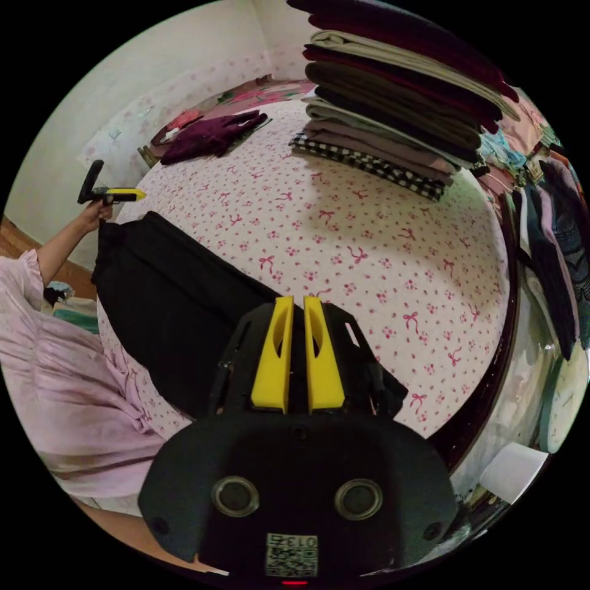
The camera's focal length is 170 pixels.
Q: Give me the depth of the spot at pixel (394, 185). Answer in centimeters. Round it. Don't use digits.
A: Thirty-five centimetres.
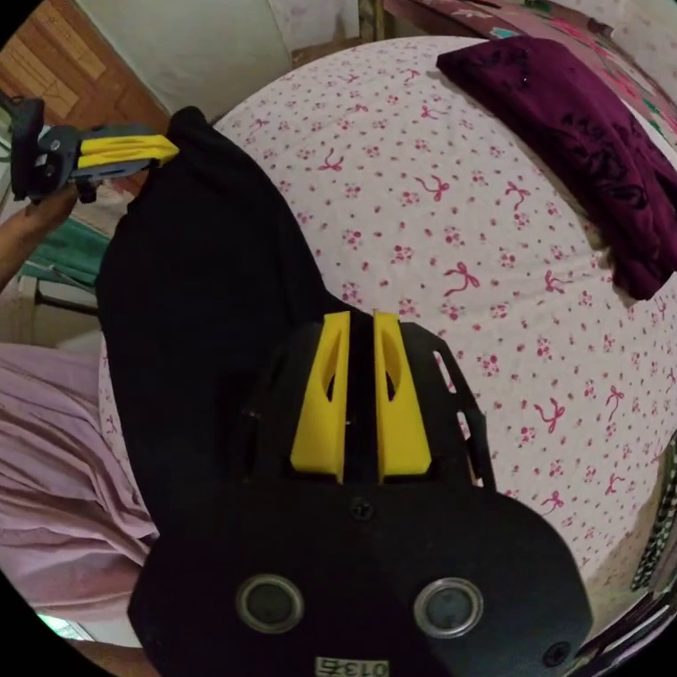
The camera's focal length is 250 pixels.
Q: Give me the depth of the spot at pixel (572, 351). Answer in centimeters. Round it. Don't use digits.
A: Twenty-one centimetres.
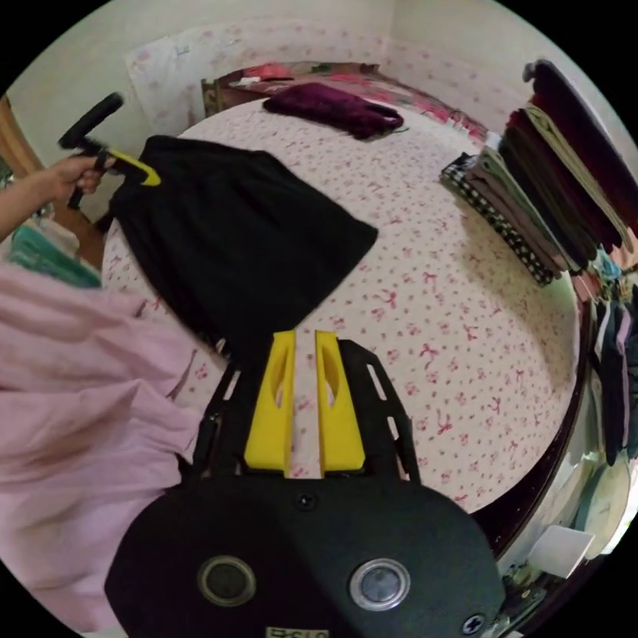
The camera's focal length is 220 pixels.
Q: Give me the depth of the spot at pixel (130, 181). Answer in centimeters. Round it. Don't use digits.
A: Forty-two centimetres.
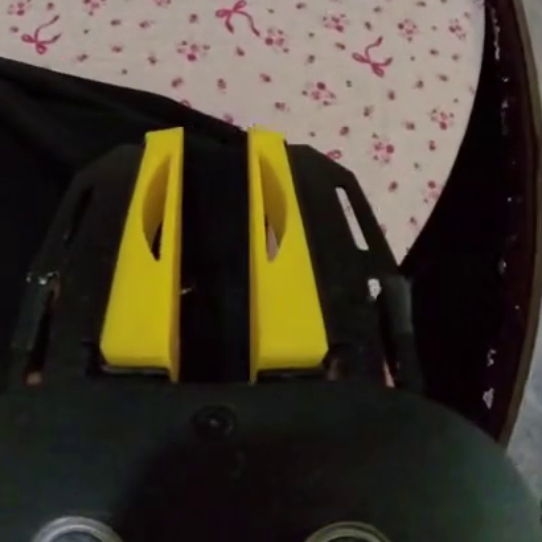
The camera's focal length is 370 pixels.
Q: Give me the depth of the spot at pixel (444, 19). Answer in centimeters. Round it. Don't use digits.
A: Thirty-one centimetres.
